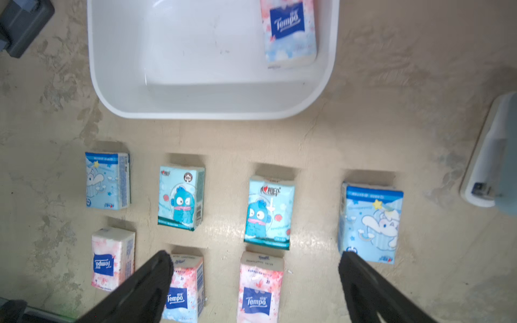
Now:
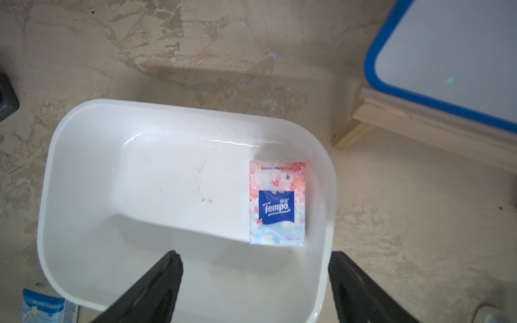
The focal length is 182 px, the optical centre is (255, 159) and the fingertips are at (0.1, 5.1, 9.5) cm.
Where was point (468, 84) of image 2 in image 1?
out of view
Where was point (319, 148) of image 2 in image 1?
out of view
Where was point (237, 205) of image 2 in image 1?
[252, 48]
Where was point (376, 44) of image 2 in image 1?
out of view
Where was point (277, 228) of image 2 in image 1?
[289, 40]
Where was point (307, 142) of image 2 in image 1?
out of view
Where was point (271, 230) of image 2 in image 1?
[284, 44]
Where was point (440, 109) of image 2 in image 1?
out of view
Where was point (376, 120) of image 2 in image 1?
out of view
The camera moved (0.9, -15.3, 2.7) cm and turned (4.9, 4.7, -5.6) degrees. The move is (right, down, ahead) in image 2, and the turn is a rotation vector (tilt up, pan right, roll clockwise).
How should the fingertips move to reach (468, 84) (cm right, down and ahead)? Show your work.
In image 1: out of view, so can't triangulate
Estimated depth ≈ 9.4 cm
Right of the camera ≈ 11.1 cm
Down from the camera ≈ -3.7 cm
Offset = (right, down, depth) - fingertips = (11.1, -3.7, 9.4) - (0.1, 5.1, 9.5) = (11.0, -8.8, -0.1) cm
Between the fingers? no
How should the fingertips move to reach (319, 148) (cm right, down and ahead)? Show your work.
In image 1: out of view, so can't triangulate
Estimated depth ≈ 13.5 cm
Right of the camera = (x - centre x) * depth / focal length = (319 - 255) * 13.5 / 182 = 4.7 cm
Down from the camera = (y - centre y) * depth / focal length = (148 - 159) * 13.5 / 182 = -0.8 cm
Offset = (right, down, depth) - fingertips = (4.7, -0.8, 13.5) - (0.1, 5.1, 9.5) = (4.6, -5.9, 4.0) cm
Between the fingers? no
